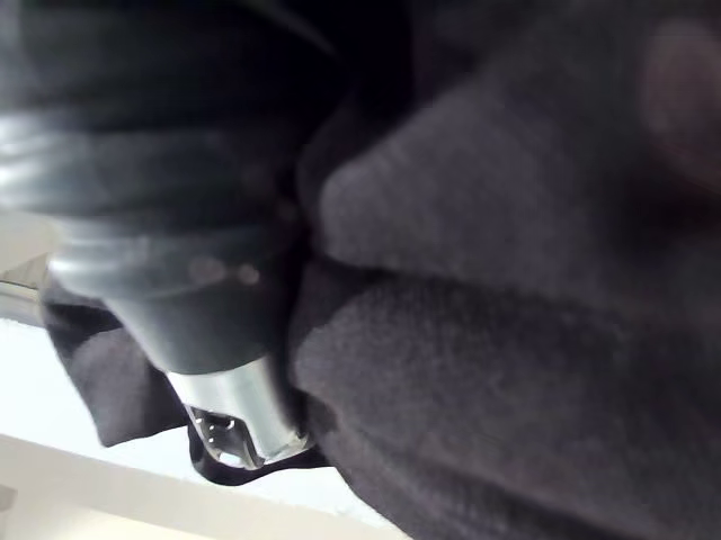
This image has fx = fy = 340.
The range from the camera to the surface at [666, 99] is 3.7 inches.
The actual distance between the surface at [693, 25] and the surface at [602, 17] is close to 0.9 inches.
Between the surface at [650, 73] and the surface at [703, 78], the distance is 0.5 inches.
